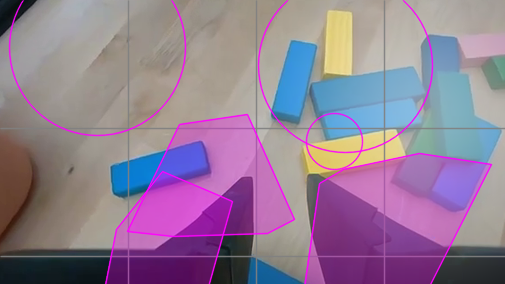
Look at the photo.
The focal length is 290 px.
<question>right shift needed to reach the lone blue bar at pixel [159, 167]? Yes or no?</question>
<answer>No</answer>
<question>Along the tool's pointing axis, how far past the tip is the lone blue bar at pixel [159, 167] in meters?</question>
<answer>Roughly 0.106 meters.</answer>
